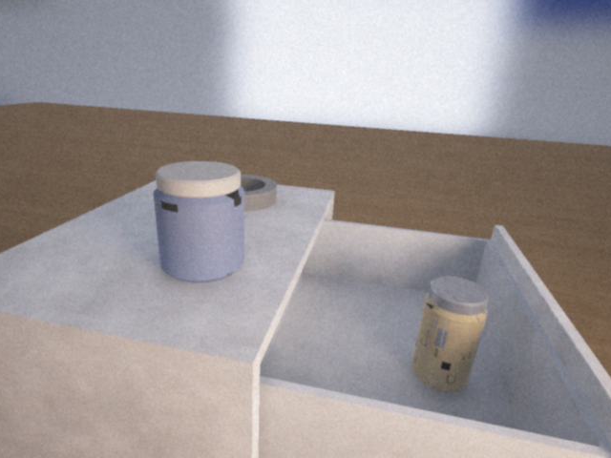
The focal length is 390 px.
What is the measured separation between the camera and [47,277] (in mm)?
355

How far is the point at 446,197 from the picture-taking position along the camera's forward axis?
2231 mm

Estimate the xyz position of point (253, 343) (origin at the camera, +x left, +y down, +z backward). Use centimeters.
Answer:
(3.9, 8.4, -28.9)

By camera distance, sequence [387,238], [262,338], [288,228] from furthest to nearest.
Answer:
[387,238], [288,228], [262,338]

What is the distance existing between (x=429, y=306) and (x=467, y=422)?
0.153 metres

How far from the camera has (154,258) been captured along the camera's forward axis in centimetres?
40.2

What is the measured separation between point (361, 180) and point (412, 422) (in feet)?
7.293

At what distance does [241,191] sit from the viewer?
36.3cm

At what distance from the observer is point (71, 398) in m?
0.323

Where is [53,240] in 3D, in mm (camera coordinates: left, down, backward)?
(278, 13, -425)

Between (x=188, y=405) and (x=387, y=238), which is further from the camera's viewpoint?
(x=387, y=238)

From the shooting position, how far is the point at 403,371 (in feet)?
1.563

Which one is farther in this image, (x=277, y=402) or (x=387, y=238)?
(x=387, y=238)

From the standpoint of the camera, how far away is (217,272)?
0.358 meters

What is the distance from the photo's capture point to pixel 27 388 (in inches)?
13.04

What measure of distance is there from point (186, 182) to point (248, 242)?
142mm

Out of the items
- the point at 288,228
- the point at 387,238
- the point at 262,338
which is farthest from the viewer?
the point at 387,238

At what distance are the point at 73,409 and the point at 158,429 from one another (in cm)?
7.9

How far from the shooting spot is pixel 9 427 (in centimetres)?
35.9

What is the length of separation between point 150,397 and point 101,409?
5.5 cm

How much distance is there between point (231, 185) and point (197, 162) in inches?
2.47

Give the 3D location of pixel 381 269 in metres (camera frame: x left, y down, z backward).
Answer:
(-0.125, 0.067, -0.655)
